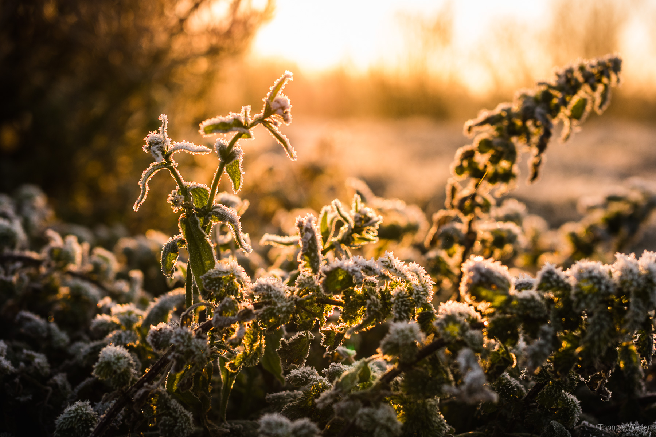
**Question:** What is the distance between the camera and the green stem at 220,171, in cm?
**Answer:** about 29.8 centimetres

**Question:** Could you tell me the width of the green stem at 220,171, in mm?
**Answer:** about 3 millimetres

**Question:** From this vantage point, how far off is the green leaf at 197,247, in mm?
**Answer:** about 303 millimetres

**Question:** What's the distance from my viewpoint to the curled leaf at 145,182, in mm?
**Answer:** about 293 millimetres

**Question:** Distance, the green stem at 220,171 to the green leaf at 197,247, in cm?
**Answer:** about 4.0 centimetres

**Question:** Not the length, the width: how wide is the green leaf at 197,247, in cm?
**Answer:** about 1.2 centimetres

